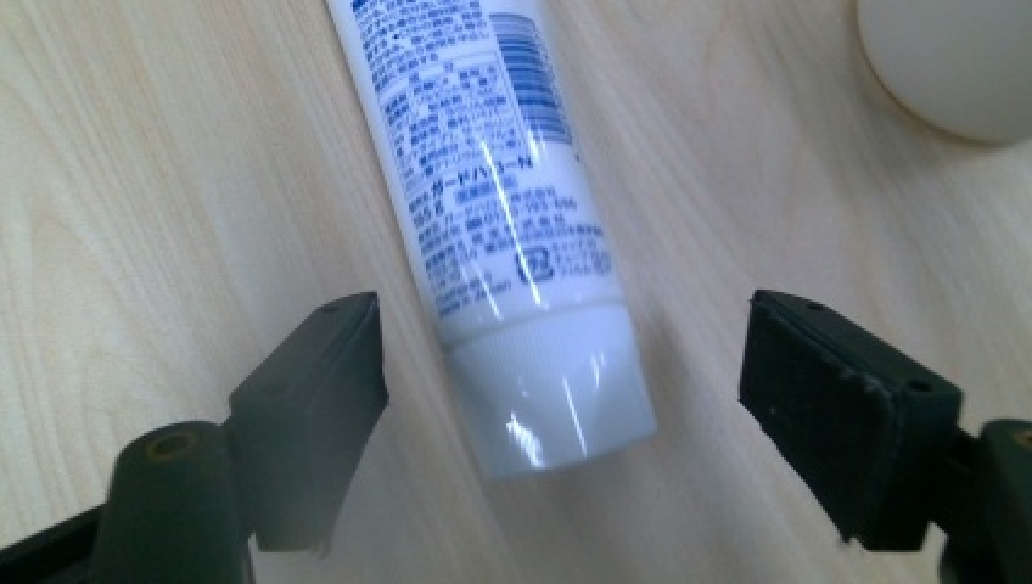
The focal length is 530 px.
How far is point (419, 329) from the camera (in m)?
0.13
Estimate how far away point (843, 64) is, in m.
0.14
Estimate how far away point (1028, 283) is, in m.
0.13
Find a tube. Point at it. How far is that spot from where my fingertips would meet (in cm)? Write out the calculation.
Where the fingertips would meet: pixel (556, 332), depth ≈ 11.2 cm
Tube: pixel (500, 229), depth ≈ 9.9 cm
Ahead = object depth - fingertip depth = 9.9 - 11.2 = -1.3 cm
Right of the fingertips ≈ -1.2 cm
Down from the fingertips ≈ -2.0 cm
Total distance = √(ahead² + right² + down²) = √((-1.3)² + (-1.2)² + (-2.0)²) = 2.7 cm
